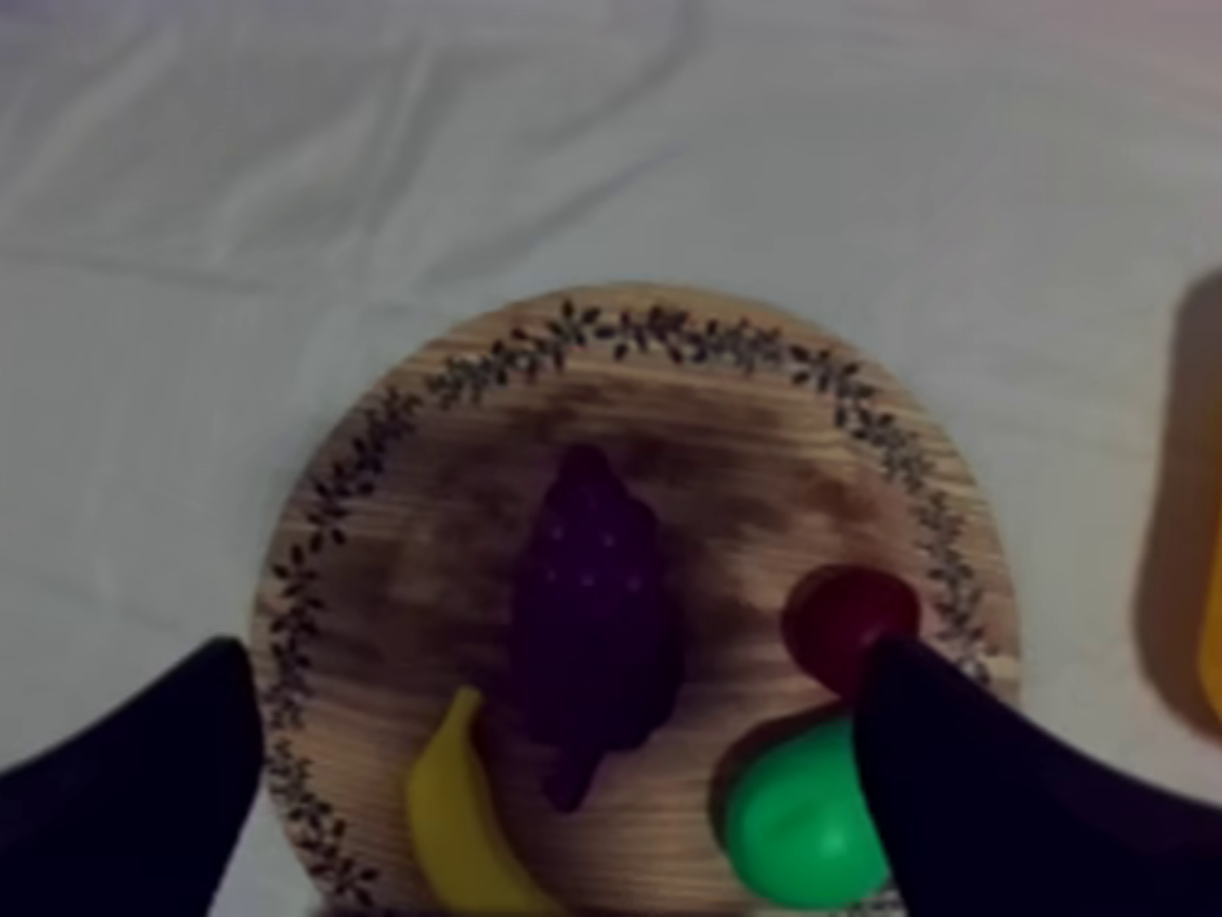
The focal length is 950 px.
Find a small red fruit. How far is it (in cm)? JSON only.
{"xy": [854, 603], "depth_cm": 31.9}
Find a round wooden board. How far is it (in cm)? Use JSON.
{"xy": [786, 459], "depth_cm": 36.9}
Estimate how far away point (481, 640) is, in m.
0.369
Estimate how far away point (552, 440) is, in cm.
38.1
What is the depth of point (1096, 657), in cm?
34.6
